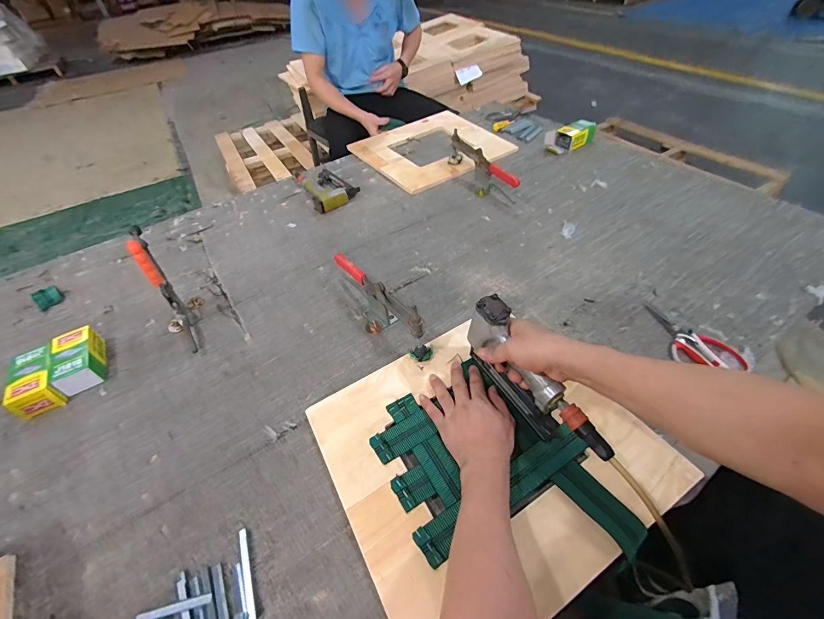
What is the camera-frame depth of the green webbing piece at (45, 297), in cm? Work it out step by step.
Edges: (36, 305), (61, 291)
True size across the view: about 7.0 cm
Size in the image = sqrt((61 - 36)^2 + (305 - 291)^2) = 29 px
Focal length: about 370 px
Distance from the camera = focal length * true size / size in the image = 370 * 7.0 / 29 = 89.3 cm
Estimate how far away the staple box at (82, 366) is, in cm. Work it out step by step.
Edges: (78, 328), (78, 394)
True size across the view: about 12.7 cm
Size in the image = 394 - 328 = 66 px
Distance from the camera = focal length * true size / size in the image = 370 * 12.7 / 66 = 71.2 cm
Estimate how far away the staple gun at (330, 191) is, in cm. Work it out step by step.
Edges: (297, 173), (324, 213)
True size across the view: about 14.7 cm
Size in the image = sqrt((324 - 297)^2 + (213 - 173)^2) = 48 px
Distance from the camera = focal length * true size / size in the image = 370 * 14.7 / 48 = 113.3 cm
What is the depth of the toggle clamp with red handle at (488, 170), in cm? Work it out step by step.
Edges: (451, 135), (518, 187)
True size across the view: about 24.2 cm
Size in the image = sqrt((518 - 451)^2 + (187 - 135)^2) = 85 px
Distance from the camera = focal length * true size / size in the image = 370 * 24.2 / 85 = 105.3 cm
